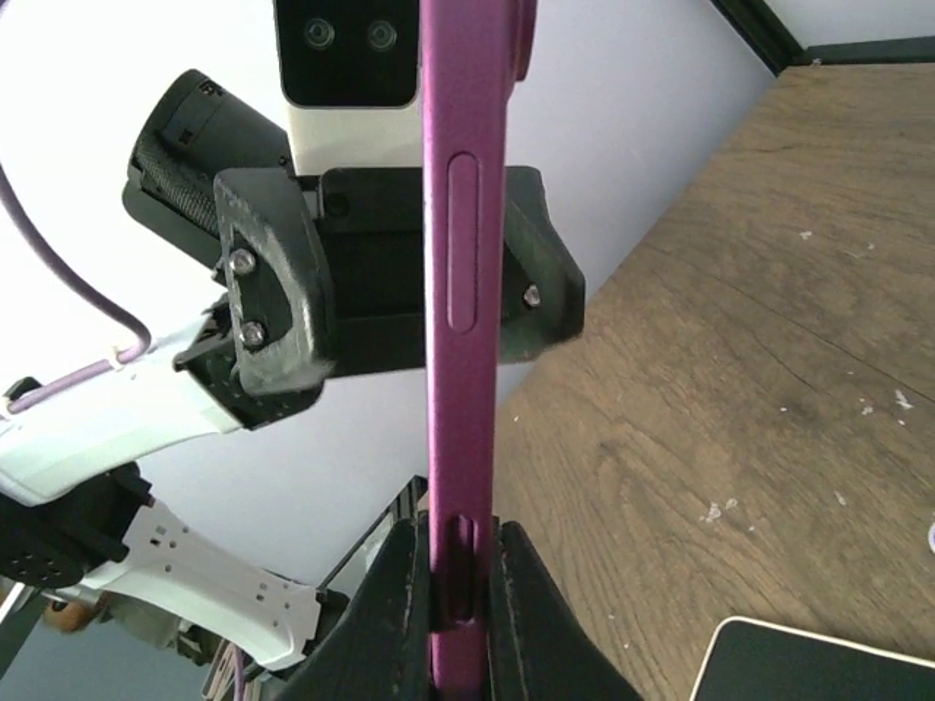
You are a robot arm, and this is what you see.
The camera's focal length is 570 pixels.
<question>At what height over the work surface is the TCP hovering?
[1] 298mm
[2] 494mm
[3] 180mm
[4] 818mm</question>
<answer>1</answer>
